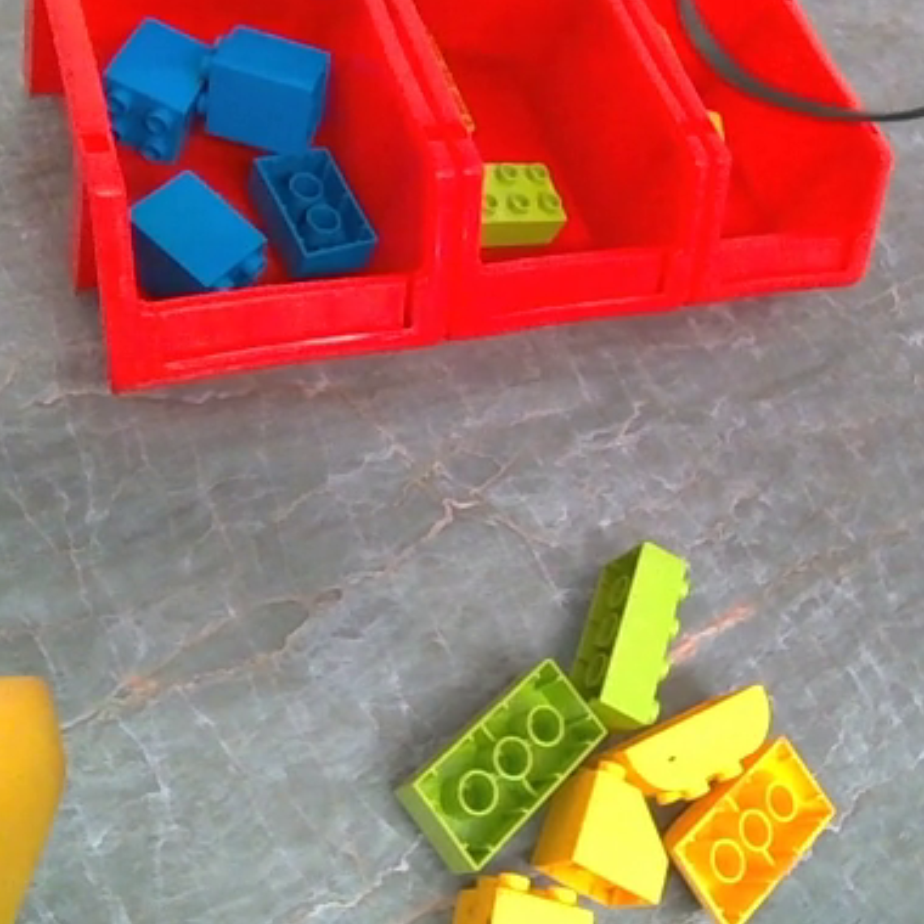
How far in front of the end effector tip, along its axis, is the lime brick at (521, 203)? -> 341 mm.
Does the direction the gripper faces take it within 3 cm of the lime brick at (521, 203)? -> No.
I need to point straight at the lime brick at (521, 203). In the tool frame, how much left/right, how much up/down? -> 1 mm left / 46 mm down.
